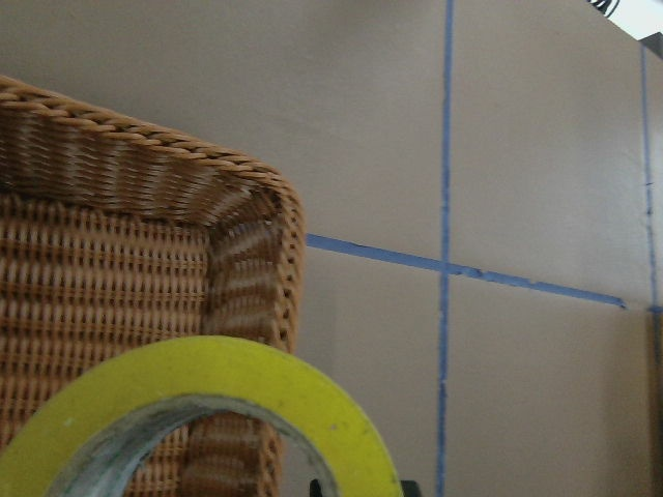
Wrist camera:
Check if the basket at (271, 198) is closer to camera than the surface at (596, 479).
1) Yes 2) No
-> 1
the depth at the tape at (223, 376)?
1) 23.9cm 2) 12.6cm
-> 2
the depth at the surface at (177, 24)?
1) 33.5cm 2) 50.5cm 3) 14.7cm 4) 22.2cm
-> 1
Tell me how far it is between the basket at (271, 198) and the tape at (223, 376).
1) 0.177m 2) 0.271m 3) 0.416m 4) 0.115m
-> 1
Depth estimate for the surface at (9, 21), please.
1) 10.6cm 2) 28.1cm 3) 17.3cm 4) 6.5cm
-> 2
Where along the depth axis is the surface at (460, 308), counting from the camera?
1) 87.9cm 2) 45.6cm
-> 2
